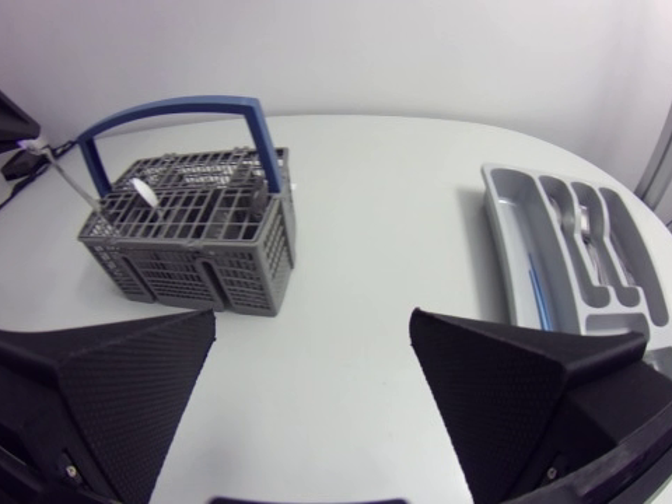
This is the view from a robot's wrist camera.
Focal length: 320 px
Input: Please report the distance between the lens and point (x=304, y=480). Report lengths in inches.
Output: 8.8
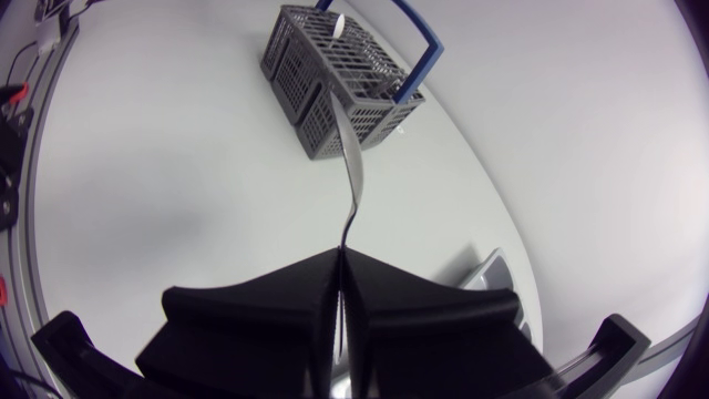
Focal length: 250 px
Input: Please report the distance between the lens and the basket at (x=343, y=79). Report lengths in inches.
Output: 10.1
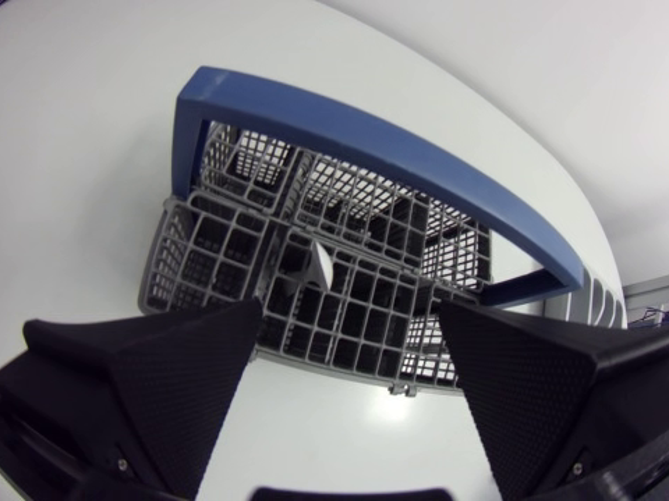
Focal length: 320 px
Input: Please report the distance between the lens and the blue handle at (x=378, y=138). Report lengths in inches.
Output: 3.5
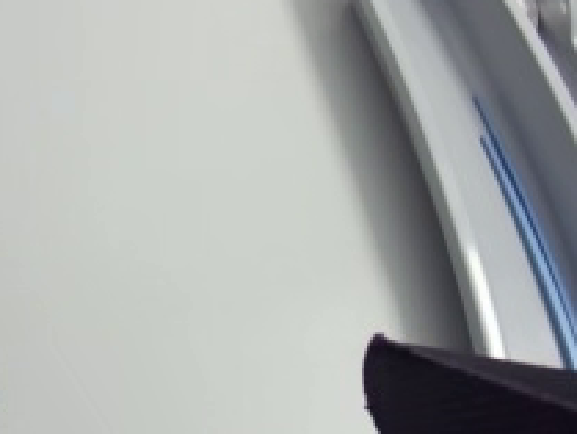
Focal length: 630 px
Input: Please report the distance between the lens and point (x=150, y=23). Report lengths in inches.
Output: 15.1
